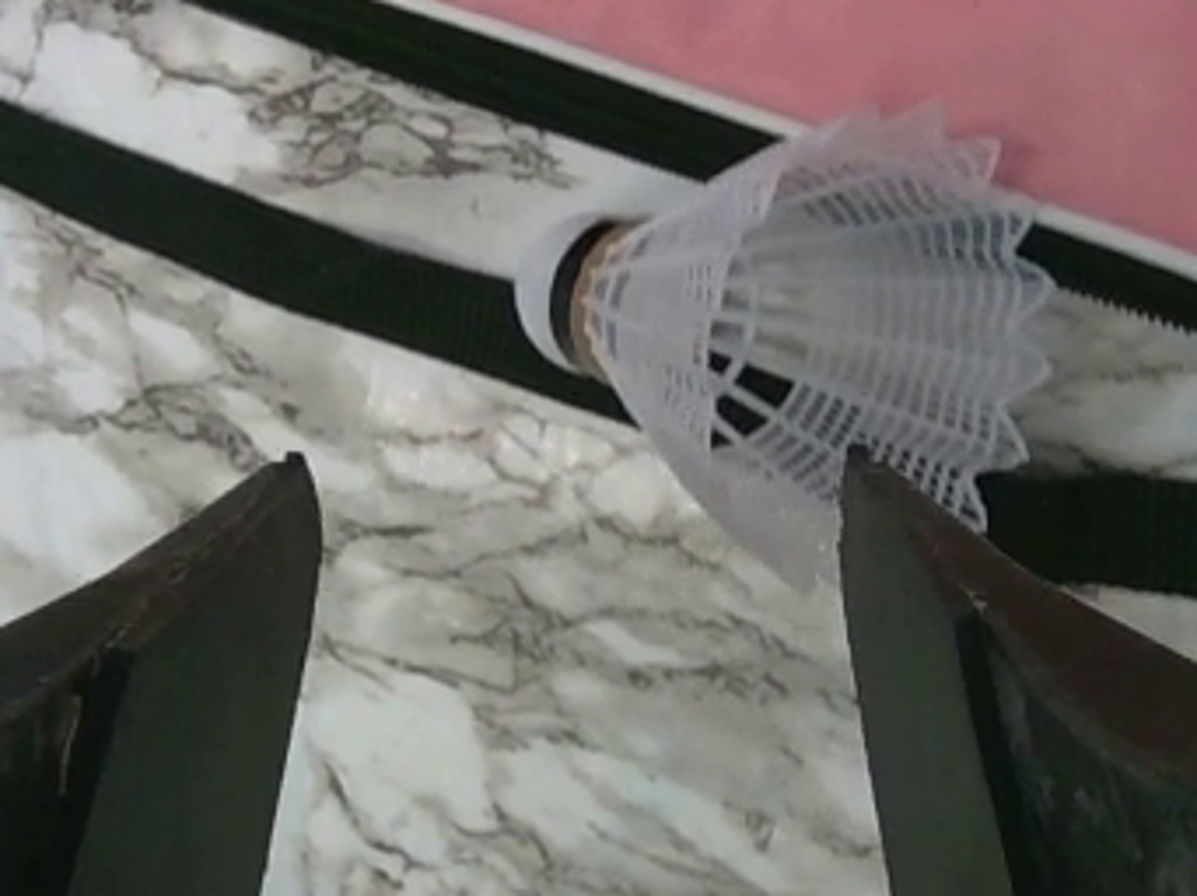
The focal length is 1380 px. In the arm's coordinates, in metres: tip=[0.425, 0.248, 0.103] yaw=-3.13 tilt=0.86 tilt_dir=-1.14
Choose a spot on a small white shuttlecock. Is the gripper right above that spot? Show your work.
Small white shuttlecock: pixel (827, 299)
Spot straight below the gripper: (784, 400)
Gap right in the image: about 0.005 m
Gap up in the image: about 0.015 m
Image right, in the arm's axes = (cos(yaw), sin(yaw)) = (cos(-3.13), sin(-3.13)) = (-1.000, -0.012)
Image up, in the arm's axes = (-sin(yaw), cos(yaw)) = (0.012, -1.000)
Move = gap right * image right + gap up * image up = 0.005 * (-1.000, -0.012) + 0.015 * (0.012, -1.000) = (-0.005, -0.015) m
New position = tip + move = (0.425, 0.248) + (-0.005, -0.015) = (0.420, 0.233) m
Distance to move = sqrt((-0.005)^2 + (-0.015)^2) = 0.016 m
Lined up (within 0.02 m)? 0.016 < 0.02, so yes
